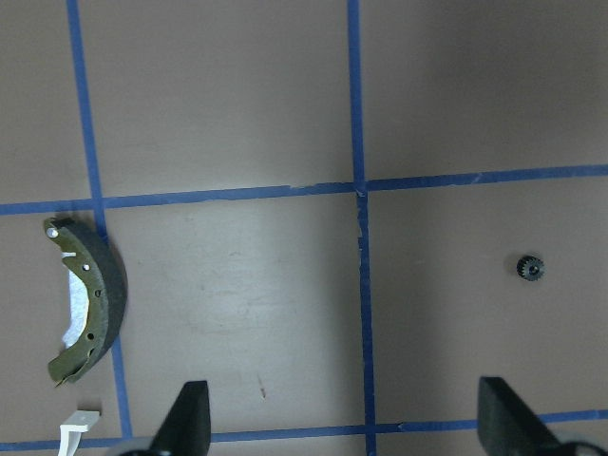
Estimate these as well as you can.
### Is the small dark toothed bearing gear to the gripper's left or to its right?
Right

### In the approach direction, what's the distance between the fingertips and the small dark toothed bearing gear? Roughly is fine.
Around 24 cm

